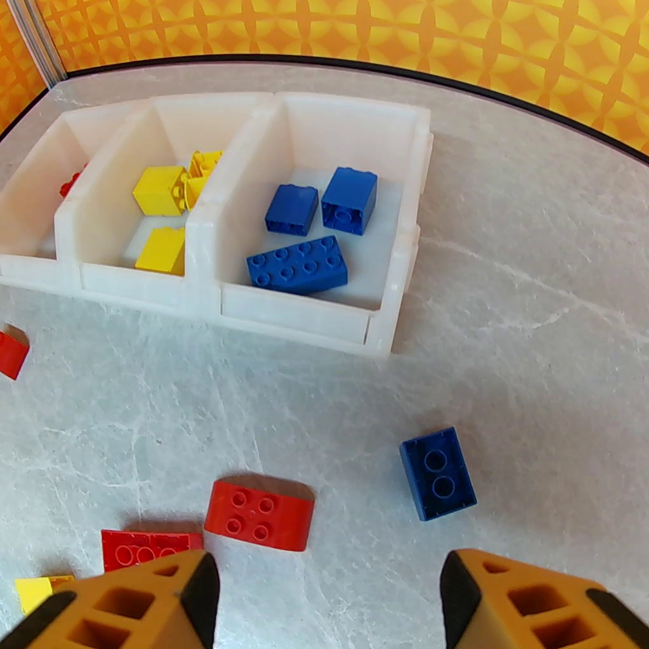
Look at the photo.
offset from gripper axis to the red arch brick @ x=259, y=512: Left 3.6 centimetres; down 10.1 centimetres
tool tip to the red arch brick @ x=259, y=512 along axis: 10.1 centimetres
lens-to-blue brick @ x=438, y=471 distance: 22.5 centimetres
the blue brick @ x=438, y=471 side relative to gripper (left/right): Right
